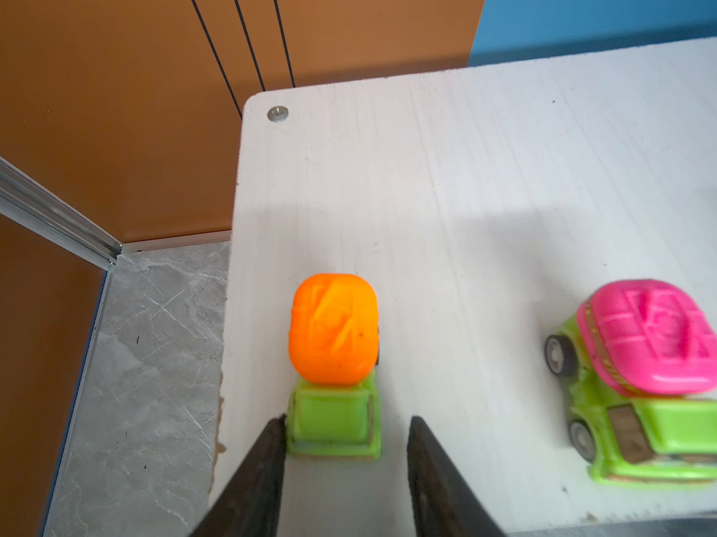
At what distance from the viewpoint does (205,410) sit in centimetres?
43.0

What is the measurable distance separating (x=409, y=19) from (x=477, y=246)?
0.28 meters

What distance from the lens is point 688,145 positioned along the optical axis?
0.485 ft

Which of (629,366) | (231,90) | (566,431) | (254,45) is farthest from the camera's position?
(231,90)

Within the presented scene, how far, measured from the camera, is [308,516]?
0.10 m

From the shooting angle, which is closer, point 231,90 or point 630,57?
point 630,57

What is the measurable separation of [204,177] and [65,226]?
0.813 ft

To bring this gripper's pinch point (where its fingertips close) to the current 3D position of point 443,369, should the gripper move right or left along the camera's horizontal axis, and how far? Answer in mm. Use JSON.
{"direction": "right", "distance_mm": 35}

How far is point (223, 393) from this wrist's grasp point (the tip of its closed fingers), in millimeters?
48

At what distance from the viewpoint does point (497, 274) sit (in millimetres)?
125

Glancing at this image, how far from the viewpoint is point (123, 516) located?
0.38 meters

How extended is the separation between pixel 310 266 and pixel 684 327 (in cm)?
11.6

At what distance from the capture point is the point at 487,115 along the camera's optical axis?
16.1 cm

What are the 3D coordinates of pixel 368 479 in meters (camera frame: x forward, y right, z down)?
(0.098, 0.003, 0.063)

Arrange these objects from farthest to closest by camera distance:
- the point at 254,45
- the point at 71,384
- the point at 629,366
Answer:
1. the point at 71,384
2. the point at 254,45
3. the point at 629,366

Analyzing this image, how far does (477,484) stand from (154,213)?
58.2 cm

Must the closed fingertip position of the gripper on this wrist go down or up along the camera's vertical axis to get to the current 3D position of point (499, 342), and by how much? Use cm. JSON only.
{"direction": "up", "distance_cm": 2.4}

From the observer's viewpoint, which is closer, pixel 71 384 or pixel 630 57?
pixel 630 57

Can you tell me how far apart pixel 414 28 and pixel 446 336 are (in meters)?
0.32

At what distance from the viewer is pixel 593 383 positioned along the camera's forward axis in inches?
3.76

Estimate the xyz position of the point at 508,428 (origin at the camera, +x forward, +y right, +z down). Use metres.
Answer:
(0.103, 0.050, 0.050)

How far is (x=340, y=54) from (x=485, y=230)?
0.935 feet

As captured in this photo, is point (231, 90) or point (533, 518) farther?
point (231, 90)

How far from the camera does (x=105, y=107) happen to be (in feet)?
1.10

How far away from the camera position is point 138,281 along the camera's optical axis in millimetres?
511

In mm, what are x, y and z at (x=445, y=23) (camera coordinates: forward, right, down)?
(308, 88, -236)

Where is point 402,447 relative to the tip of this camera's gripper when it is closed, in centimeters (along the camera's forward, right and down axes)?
(0.7, 1.9, 0.6)
